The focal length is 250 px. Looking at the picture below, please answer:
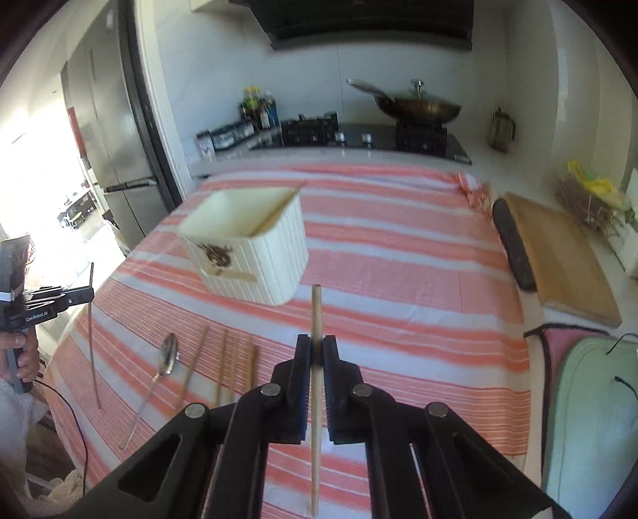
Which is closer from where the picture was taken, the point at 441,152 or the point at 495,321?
the point at 495,321

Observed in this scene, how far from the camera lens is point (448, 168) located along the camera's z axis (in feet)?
1.742

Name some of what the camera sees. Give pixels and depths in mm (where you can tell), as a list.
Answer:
- fridge [119, 159]: 836 mm
- metal spoon [167, 359]: 285 mm
- box [251, 248]: 273 mm
- pale green mat [590, 419]
- dark roll [512, 243]: 329 mm
- wok [414, 105]: 565 mm

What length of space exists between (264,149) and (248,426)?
34.54 inches

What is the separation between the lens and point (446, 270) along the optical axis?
0.355 metres

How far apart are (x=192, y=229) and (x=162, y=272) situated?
0.580 feet

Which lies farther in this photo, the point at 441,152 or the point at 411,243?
the point at 441,152

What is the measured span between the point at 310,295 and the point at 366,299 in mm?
82

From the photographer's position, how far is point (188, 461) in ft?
0.130

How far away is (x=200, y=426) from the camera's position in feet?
0.173

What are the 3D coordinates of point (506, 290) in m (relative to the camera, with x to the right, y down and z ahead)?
(0.308, 0.022, 0.304)

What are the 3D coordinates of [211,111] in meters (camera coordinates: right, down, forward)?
(-0.449, -0.714, 0.824)

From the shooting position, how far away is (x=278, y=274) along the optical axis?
1.028 feet

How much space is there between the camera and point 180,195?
85.3 cm

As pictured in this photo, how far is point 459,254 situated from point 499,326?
157 millimetres

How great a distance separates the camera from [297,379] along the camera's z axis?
0.080m

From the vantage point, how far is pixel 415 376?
0.826 ft
